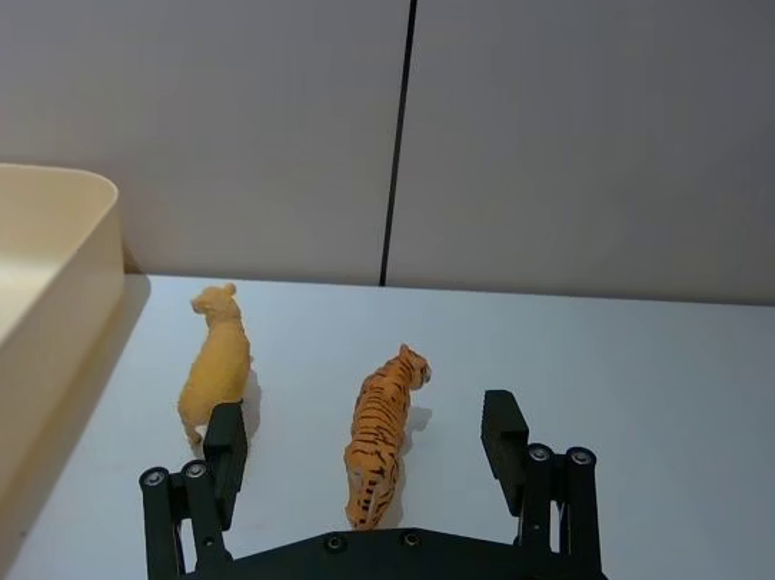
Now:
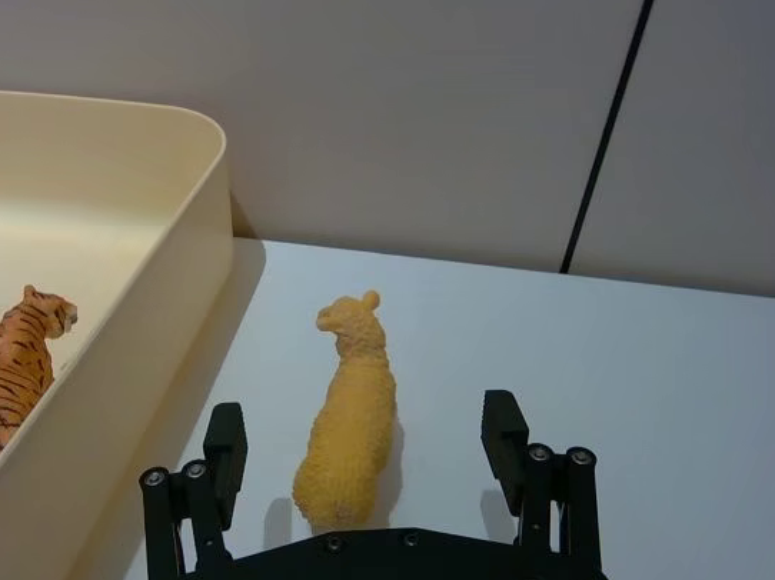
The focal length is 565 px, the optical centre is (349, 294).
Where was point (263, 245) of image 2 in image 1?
[148, 278]
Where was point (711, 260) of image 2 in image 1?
[480, 267]
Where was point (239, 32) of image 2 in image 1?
[125, 113]
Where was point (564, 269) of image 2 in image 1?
[382, 282]
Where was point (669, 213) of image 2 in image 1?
[445, 234]
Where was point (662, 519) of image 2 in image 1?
[444, 427]
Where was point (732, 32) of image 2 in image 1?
[454, 113]
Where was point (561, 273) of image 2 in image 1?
[380, 286]
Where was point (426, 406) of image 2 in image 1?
[280, 376]
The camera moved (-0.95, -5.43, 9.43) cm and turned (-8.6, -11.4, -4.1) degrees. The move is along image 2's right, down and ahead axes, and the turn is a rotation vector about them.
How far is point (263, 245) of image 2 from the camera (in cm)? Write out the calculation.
Same point in image 1: (148, 278)
Lens distortion: small
Corrected for the turn = (148, 278) rotated by (8.6, 11.4, 4.1) degrees = (270, 185)
Disparity in y = 185 - 245 = -60 px
Pixels from centre = 185 - 294 = -109 px
Depth = (focal length * move down - pixels from centre * move ahead) / disparity = (565 * (-5.43) - (-109) * 9.43) / (-60) = (-3067.95 - (-1027.87)) / (-60) = -2040.08 / (-60) = 34.0 cm
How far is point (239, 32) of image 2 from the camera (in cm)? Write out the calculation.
Same point in image 1: (125, 113)
Lens distortion: small
Corrected for the turn = (125, 113) rotated by (8.6, 11.4, 4.1) degrees = (254, 15)
Disparity in y = 15 - 32 = -17 px
Pixels from centre = 15 - 294 = -279 px
Depth = (focal length * move down - pixels from centre * move ahead) / disparity = (565 * (-5.43) - (-279) * 9.43) / (-17) = (-3067.95 - (-2630.97)) / (-17) = -436.98 / (-17) = 25.7 cm
